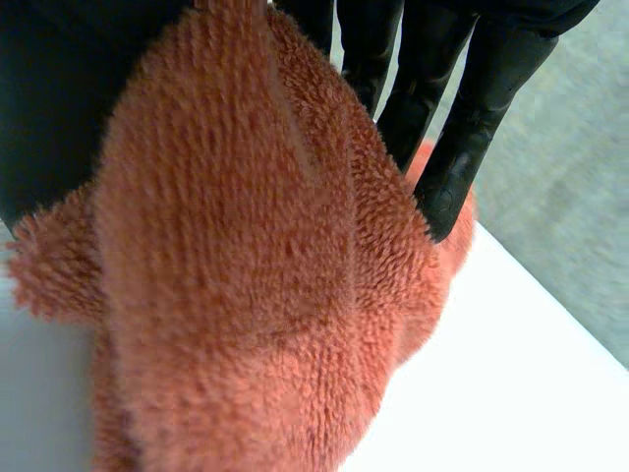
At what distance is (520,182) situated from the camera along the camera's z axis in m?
0.593

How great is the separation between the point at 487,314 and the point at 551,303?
0.462ft

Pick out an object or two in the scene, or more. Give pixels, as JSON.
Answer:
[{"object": "orange towel", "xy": [247, 276]}]

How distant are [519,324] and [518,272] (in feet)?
0.315

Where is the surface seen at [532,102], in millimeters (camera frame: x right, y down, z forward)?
(337, -198, 584)

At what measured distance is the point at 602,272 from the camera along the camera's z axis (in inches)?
20.83

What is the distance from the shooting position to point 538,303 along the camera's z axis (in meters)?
0.478

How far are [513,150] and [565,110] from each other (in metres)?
0.085

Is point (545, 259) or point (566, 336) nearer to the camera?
point (566, 336)

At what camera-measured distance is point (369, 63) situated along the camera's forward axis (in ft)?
0.436

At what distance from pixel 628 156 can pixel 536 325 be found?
27.5 cm

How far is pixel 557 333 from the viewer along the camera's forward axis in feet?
1.496

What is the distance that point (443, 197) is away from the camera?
113 mm

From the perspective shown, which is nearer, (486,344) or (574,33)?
(486,344)

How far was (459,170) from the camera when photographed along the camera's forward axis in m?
0.113

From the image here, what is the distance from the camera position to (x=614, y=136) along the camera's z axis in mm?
524

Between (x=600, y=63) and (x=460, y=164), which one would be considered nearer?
(x=460, y=164)

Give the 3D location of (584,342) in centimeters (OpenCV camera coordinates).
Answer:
(34.2, 13.7, 47.9)
